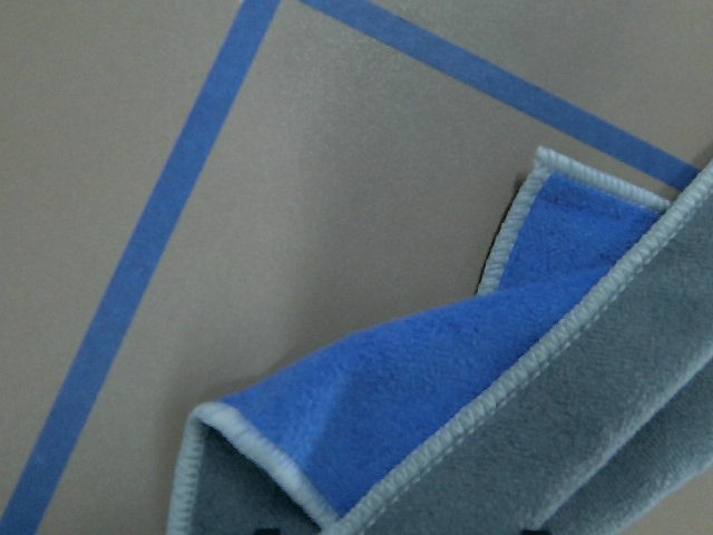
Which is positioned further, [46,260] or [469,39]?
[469,39]

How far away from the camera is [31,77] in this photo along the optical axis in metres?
0.15

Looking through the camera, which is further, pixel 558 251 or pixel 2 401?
pixel 558 251

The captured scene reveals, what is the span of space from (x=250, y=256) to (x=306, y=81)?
0.06 metres

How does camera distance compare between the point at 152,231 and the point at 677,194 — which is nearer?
the point at 152,231

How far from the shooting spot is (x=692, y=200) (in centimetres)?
16.6

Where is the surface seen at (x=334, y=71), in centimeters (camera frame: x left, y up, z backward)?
(0.7, 6.1, -16.1)

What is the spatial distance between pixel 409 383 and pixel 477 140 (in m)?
0.08

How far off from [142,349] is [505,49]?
148 mm

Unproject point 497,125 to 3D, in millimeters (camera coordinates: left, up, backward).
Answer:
(-46, 46, -169)

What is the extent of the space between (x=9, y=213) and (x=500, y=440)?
154mm

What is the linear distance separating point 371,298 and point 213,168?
0.204 ft

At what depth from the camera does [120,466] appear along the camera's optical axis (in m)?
0.15

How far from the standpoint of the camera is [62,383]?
0.481 ft

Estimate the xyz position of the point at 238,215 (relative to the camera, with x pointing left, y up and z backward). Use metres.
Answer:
(0.036, 0.015, -0.155)

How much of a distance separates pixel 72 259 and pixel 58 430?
0.161 ft

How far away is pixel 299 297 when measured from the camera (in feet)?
0.52

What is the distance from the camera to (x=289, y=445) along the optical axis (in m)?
0.13

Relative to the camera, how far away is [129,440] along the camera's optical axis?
14.9cm

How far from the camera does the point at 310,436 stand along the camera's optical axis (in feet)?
0.45

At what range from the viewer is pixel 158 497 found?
0.492 ft
